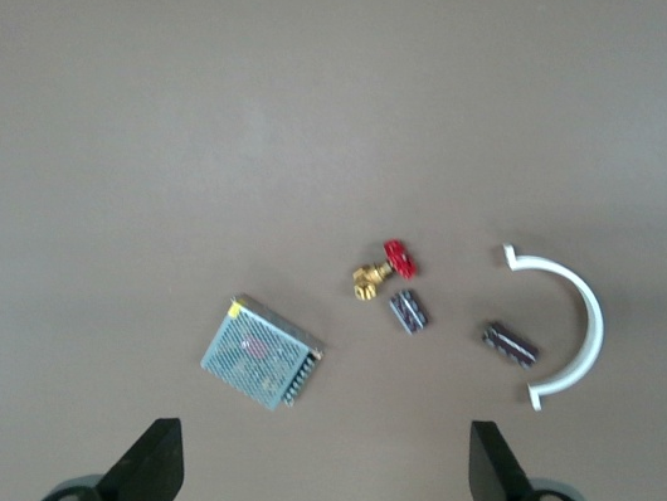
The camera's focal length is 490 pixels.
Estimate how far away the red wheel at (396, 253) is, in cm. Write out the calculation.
Actual size: about 4.9 cm
Edges: (388, 240), (410, 277)
Size in the image = sqrt((410 - 388)^2 + (277 - 240)^2) = 43 px
Depth = focal length * actual size / size in the image = 490 * 4.9 / 43 = 55.8 cm
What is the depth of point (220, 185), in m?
0.61
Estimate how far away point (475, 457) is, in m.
0.15
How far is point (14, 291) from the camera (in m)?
0.68
